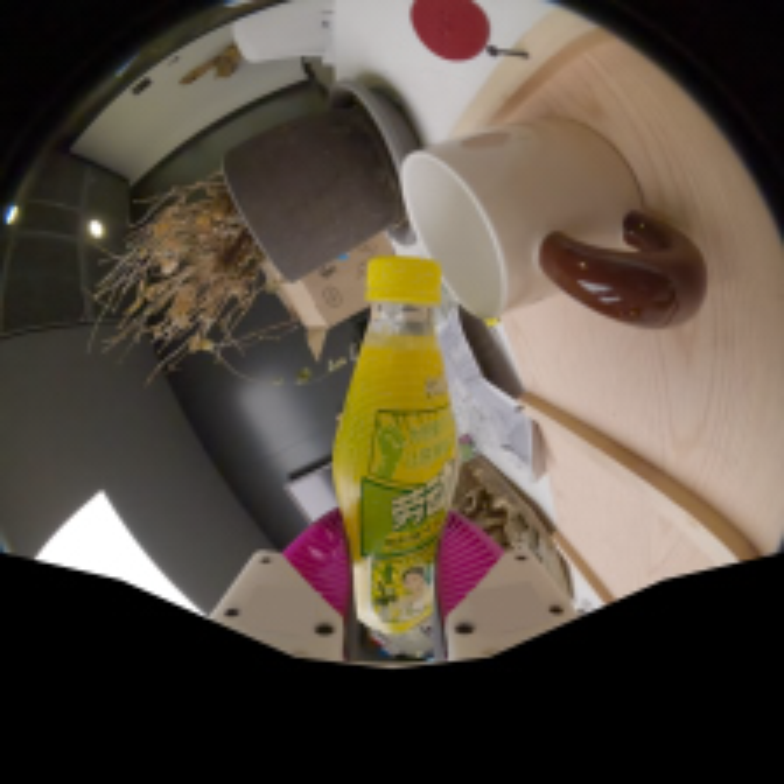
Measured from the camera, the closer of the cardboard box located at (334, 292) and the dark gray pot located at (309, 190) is the dark gray pot.
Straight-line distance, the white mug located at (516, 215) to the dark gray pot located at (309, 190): 26.1 cm.
